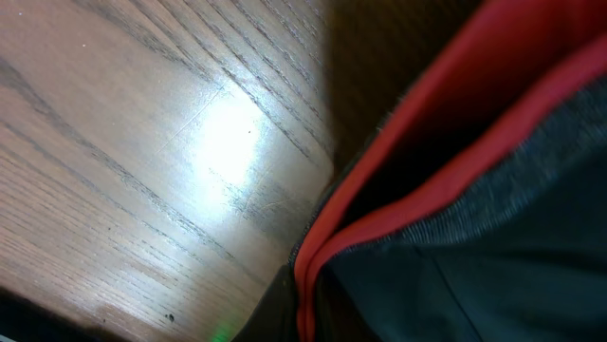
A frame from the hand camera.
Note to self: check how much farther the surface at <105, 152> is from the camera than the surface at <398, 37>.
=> 3.0 centimetres behind.
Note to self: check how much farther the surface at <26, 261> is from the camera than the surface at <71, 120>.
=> 4.5 centimetres behind.
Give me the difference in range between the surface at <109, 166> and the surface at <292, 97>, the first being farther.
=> by 2.1 centimetres
